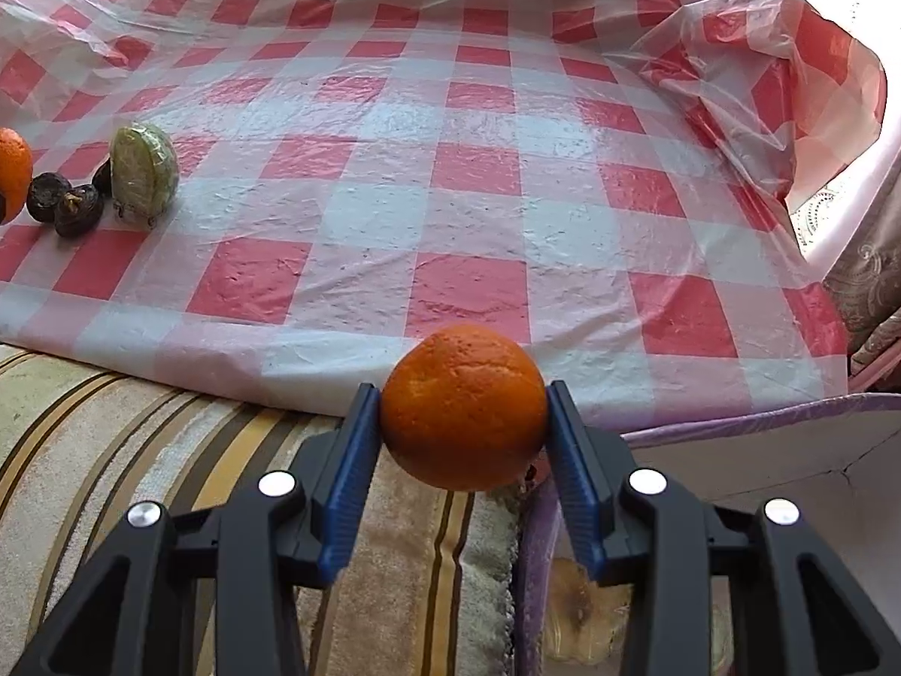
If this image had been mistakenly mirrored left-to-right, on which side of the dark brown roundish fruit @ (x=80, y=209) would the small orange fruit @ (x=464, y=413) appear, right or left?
Left
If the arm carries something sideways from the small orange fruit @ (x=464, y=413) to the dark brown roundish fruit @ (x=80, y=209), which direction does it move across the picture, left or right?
Left
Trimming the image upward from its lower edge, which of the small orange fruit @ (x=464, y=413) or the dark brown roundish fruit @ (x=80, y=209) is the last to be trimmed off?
The dark brown roundish fruit
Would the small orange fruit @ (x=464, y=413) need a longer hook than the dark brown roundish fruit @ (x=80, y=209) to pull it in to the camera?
No
